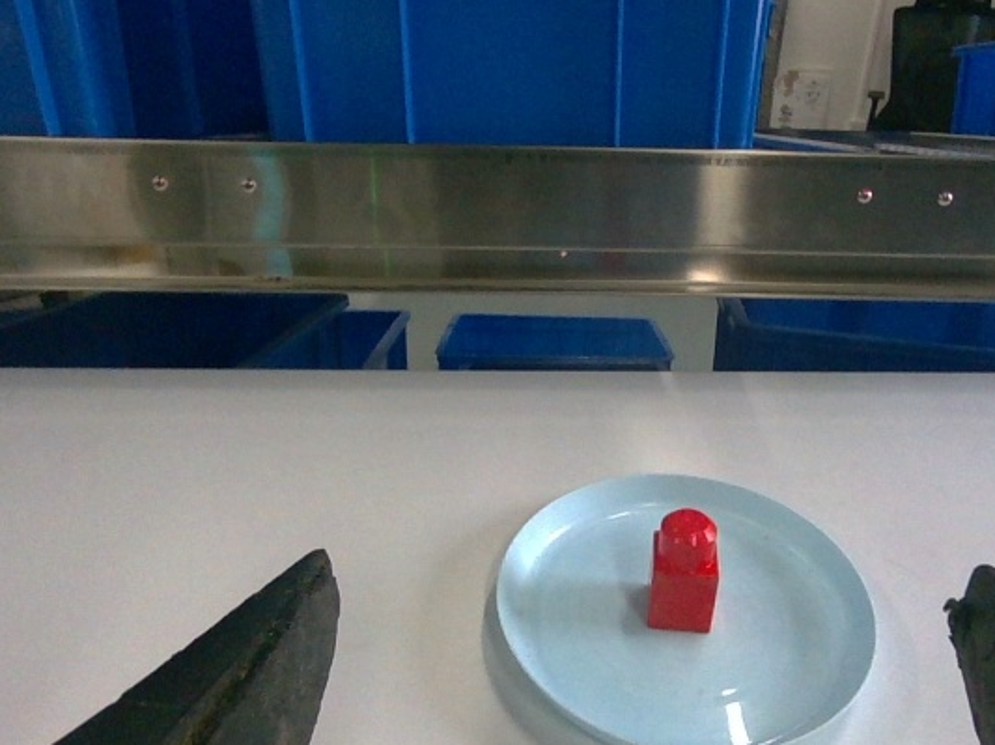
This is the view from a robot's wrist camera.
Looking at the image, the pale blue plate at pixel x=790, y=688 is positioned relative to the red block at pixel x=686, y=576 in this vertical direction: down.
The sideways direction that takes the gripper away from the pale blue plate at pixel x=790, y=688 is left.
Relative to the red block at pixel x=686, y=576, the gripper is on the left.
